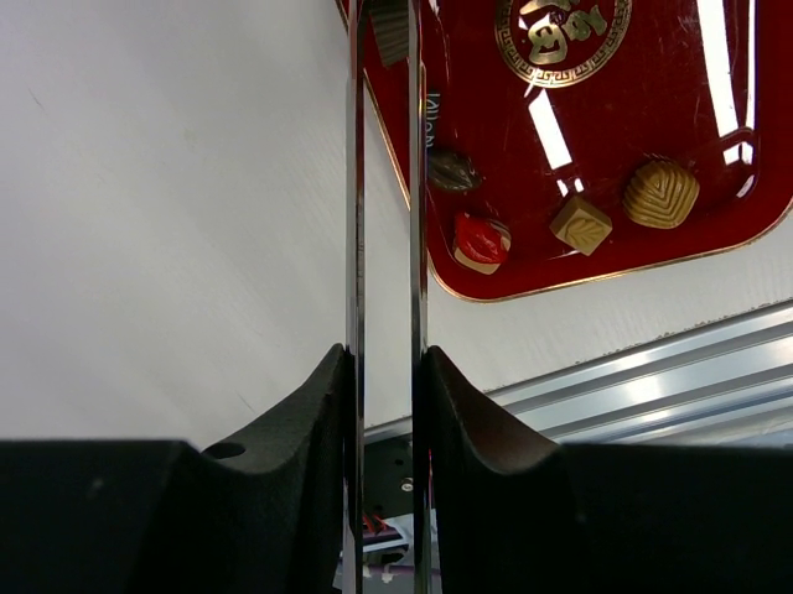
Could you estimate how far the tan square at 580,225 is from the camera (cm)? 23.4 centimetres.
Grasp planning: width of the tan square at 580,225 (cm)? 2.5 centimetres.
